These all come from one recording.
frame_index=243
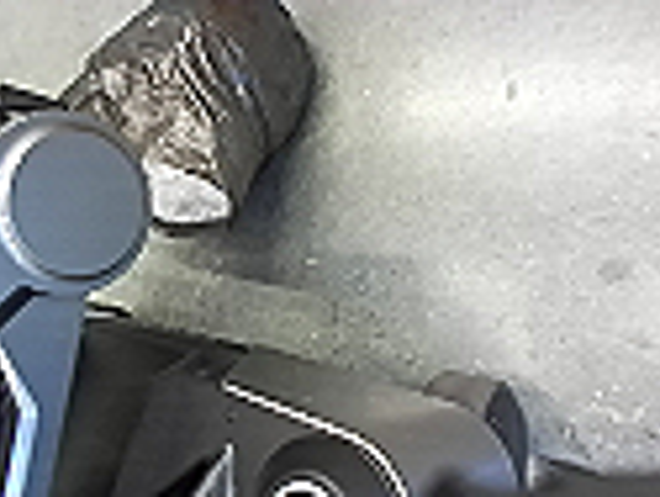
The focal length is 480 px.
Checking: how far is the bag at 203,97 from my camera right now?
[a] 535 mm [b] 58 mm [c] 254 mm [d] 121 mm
[a]
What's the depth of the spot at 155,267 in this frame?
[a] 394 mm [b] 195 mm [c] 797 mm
[c]
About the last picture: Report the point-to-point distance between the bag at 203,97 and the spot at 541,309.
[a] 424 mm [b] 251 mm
[a]
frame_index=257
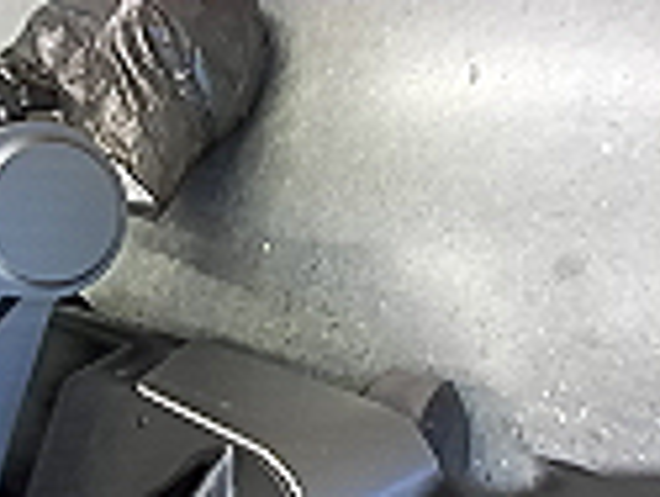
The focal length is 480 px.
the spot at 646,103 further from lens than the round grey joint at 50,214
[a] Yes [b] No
[a]
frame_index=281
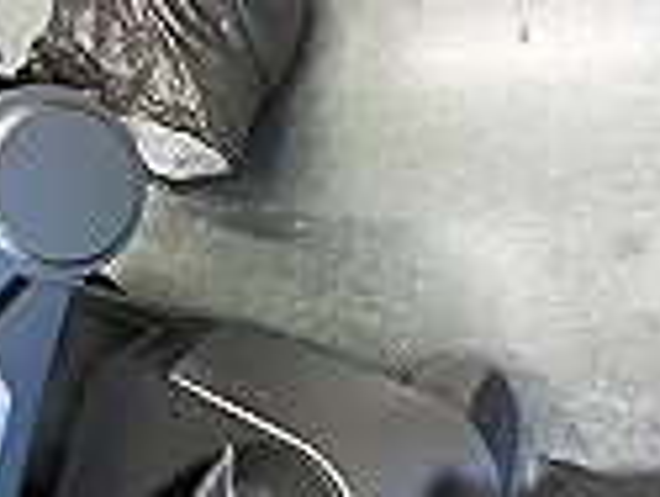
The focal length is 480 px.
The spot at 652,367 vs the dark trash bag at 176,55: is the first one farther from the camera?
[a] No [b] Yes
[a]
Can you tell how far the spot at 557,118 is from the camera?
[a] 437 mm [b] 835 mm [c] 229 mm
[a]
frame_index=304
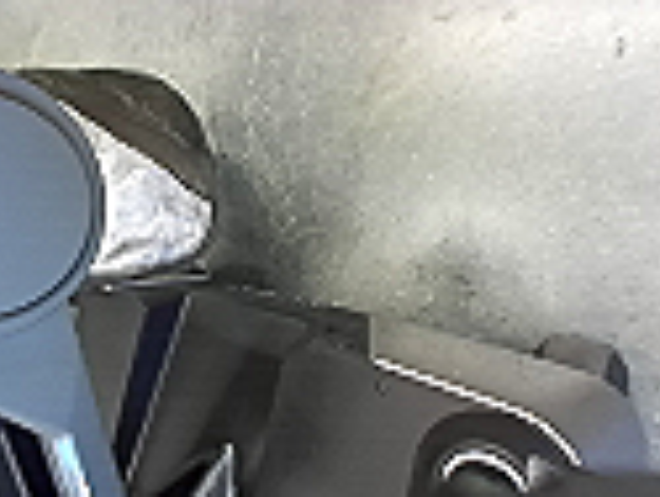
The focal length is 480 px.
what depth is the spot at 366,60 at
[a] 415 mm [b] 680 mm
[b]
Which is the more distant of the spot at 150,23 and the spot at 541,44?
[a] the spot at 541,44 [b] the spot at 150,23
[b]
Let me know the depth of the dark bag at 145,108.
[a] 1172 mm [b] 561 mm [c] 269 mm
[b]
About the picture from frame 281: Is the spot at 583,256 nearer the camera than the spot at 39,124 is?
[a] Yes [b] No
[b]
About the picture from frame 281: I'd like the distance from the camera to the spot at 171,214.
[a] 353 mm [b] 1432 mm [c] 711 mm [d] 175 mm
[c]
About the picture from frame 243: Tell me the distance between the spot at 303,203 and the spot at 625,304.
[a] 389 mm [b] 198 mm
[a]
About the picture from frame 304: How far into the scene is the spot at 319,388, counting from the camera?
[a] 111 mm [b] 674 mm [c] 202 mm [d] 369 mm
[d]
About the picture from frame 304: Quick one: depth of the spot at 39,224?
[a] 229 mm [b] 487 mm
[a]
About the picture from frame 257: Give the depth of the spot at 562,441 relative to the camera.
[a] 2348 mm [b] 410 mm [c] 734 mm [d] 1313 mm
[b]
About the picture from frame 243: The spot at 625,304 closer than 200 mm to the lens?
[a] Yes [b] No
[b]
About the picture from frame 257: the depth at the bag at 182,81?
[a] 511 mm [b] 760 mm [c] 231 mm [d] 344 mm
[a]
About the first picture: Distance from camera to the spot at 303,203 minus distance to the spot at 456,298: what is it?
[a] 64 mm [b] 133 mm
[b]
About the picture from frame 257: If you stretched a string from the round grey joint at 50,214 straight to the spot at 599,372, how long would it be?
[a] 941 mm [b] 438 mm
[b]
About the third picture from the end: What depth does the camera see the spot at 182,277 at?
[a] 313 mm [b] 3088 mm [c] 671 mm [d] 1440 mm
[c]
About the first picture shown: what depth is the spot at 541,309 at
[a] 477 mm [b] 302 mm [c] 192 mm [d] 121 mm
[a]
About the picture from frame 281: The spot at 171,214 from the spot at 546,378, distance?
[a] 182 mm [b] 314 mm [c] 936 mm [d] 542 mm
[d]
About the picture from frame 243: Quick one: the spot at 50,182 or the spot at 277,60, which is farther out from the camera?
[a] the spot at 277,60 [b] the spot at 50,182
[a]
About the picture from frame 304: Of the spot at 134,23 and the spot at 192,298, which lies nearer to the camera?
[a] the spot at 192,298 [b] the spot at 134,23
[a]
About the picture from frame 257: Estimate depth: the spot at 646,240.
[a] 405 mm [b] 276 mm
[a]
